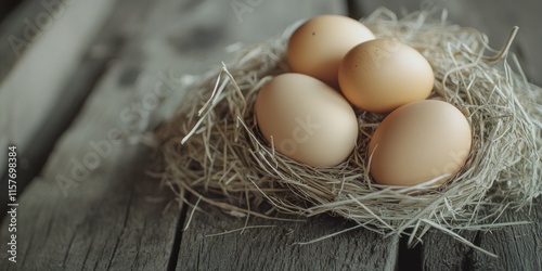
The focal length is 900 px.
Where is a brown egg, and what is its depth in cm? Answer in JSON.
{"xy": [306, 119], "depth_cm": 44.8}
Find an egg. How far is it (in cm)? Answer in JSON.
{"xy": [420, 144], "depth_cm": 43.3}
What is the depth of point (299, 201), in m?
0.47
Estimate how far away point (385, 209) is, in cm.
44.0
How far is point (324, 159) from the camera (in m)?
0.45
